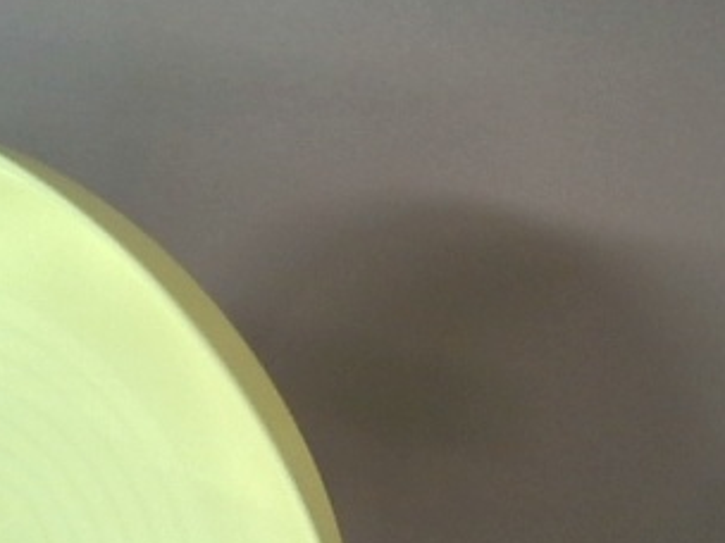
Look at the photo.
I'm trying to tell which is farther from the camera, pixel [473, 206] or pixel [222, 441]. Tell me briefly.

I'd go with pixel [473, 206].

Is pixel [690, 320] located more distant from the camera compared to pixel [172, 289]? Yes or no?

Yes

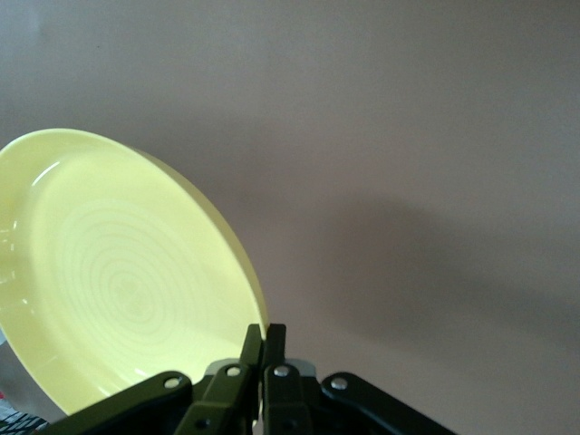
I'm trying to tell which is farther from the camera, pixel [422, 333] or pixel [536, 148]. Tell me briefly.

I'd go with pixel [422, 333].

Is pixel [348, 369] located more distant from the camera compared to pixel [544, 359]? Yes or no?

Yes

